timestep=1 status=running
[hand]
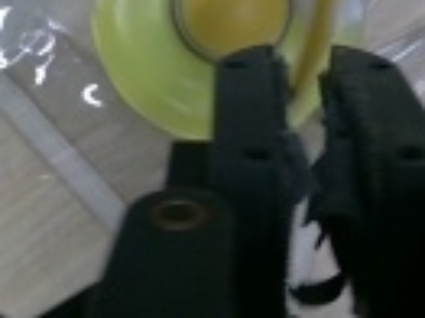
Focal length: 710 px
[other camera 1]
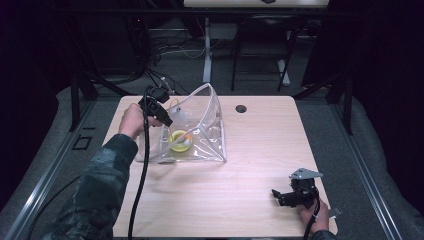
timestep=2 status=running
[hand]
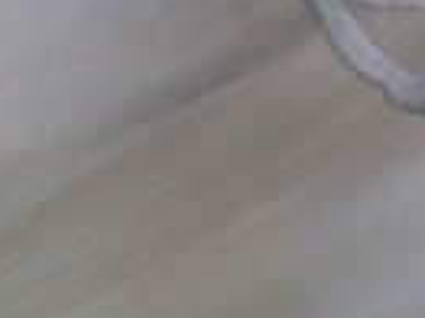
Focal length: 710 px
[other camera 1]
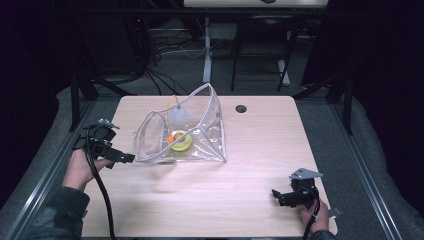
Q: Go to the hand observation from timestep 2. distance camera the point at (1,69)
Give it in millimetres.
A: 236
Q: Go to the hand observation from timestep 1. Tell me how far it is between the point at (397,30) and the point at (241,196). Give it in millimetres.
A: 206
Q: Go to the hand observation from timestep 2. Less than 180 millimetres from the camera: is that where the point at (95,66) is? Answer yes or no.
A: No
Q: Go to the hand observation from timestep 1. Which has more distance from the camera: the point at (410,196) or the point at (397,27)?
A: point at (397,27)
